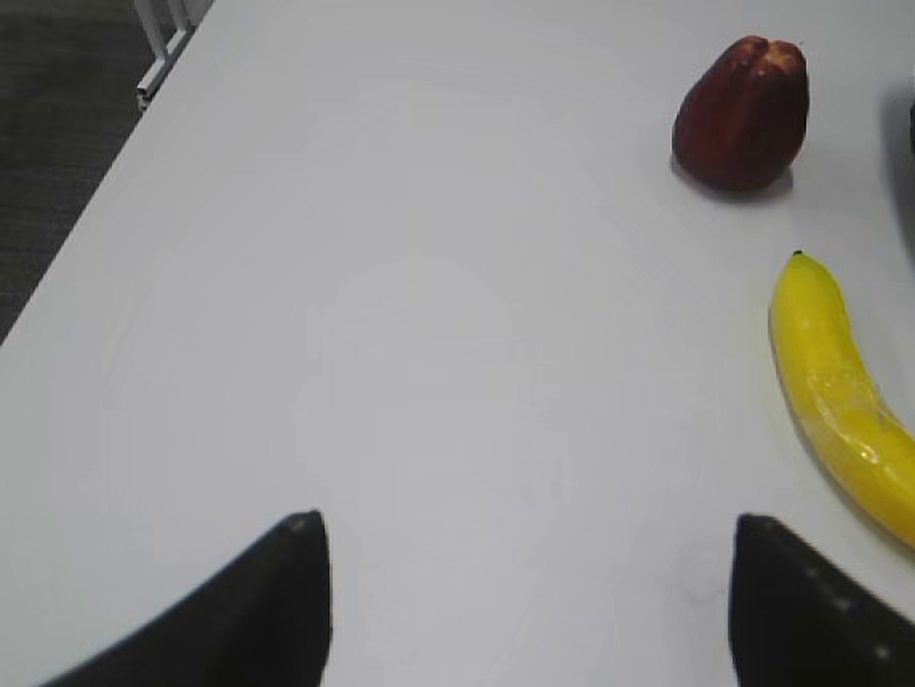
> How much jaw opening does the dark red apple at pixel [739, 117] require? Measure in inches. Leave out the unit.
2.8
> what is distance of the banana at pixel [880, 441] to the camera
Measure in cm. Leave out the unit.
36.8
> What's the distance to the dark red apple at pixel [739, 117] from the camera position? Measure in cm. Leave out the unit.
44.9
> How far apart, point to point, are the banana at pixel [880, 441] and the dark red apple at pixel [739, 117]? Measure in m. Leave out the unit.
0.198
